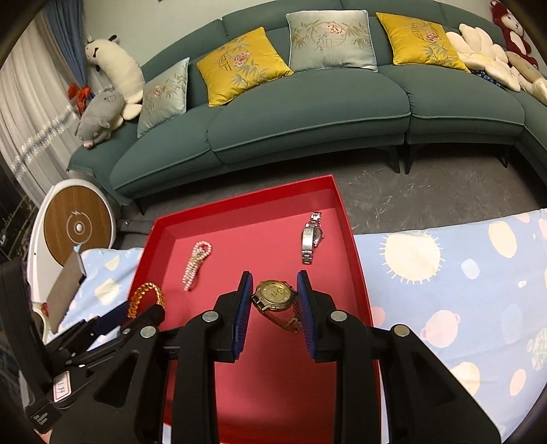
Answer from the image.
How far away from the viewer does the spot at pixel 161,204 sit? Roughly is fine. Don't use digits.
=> One hundred eighteen centimetres.
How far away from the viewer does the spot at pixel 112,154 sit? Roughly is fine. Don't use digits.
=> Ninety-one centimetres.
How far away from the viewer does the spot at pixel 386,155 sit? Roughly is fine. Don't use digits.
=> Eighty-four centimetres.
